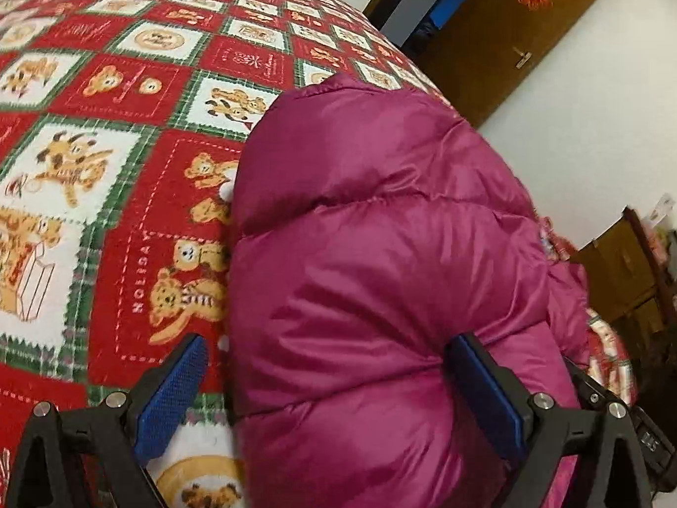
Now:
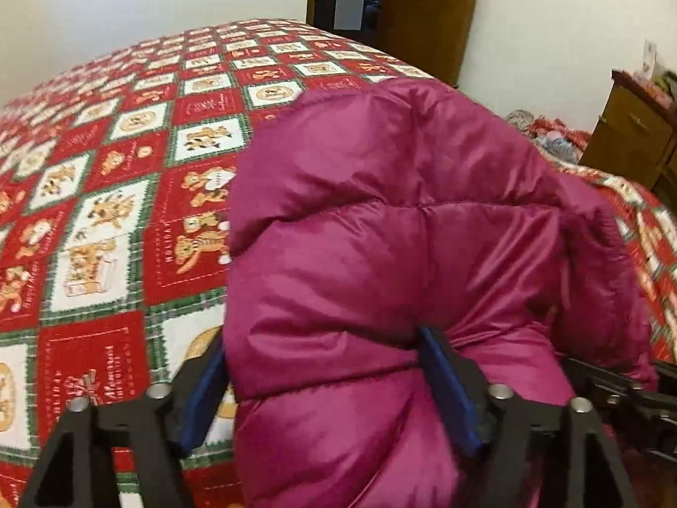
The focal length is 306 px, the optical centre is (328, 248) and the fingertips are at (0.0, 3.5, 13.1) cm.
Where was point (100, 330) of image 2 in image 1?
[17, 390]
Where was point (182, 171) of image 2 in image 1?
[191, 143]
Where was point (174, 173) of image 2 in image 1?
[180, 141]
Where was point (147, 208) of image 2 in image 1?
[123, 187]
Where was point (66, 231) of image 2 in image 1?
[1, 167]
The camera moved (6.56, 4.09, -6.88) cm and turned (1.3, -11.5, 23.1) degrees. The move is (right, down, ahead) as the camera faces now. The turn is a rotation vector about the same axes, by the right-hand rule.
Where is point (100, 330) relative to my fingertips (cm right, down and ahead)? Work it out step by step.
Same point in image 1: (17, 390)
Lens distortion: too large to triangulate
Depth by eye ≈ 14.0 cm
Right of the camera ≈ -13.6 cm
Down from the camera ≈ 4.8 cm
From the fingertips = (right, down, depth) - fingertips = (-13.6, 4.8, 14.0) - (0.0, 3.5, 13.1) = (-13.6, 1.3, 0.9) cm
Between the fingers? no
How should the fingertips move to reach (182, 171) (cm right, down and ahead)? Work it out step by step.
Same point in image 1: (191, 143)
Lens distortion: too large to triangulate
Depth by eye ≈ 24.1 cm
Right of the camera ≈ -12.8 cm
Down from the camera ≈ -6.8 cm
From the fingertips = (right, down, depth) - fingertips = (-12.8, -6.8, 24.1) - (0.0, 3.5, 13.1) = (-12.8, -10.3, 11.0) cm
Between the fingers? no
